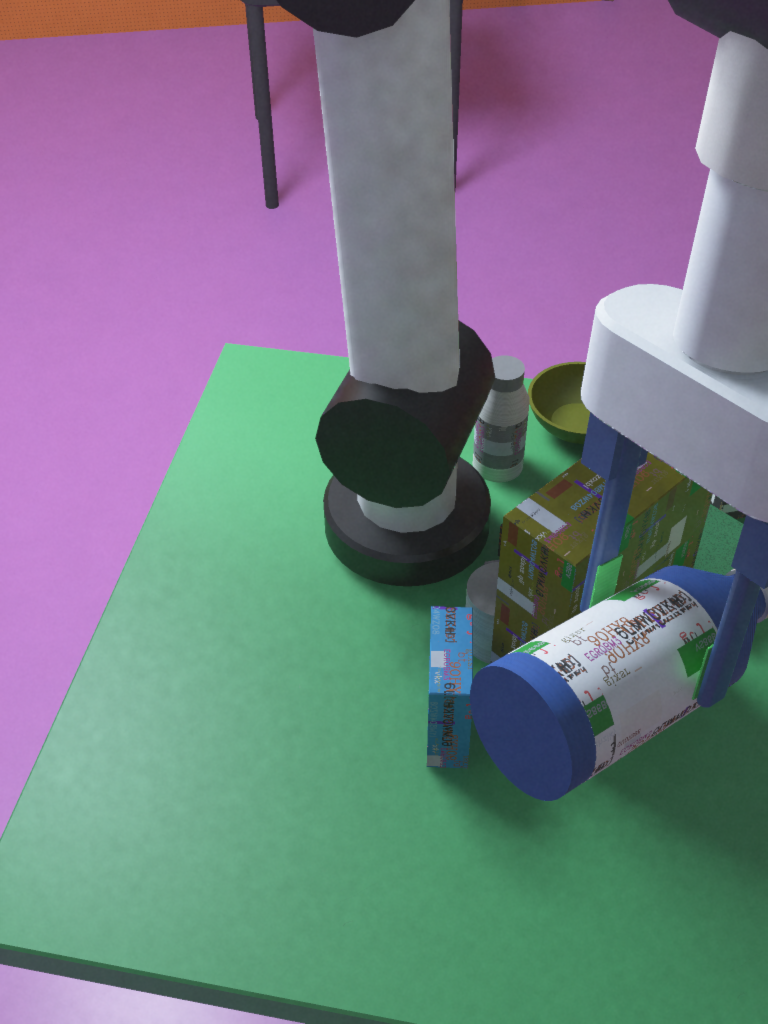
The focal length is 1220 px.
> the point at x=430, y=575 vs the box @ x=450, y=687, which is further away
point at x=430, y=575
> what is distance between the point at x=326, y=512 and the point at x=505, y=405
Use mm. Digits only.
164
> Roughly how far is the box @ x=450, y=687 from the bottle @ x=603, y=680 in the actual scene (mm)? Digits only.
241
